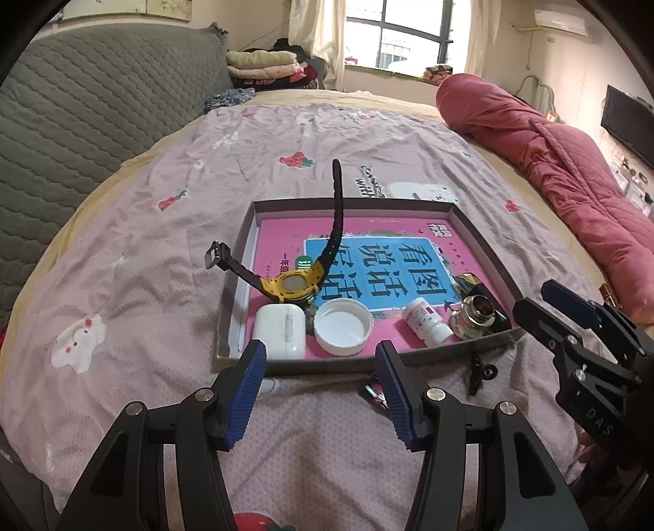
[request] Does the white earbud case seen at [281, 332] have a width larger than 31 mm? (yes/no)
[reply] yes
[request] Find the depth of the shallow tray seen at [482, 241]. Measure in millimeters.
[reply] ~283 mm
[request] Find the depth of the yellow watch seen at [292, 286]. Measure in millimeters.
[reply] ~236 mm
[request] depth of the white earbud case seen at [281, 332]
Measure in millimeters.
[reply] ~196 mm
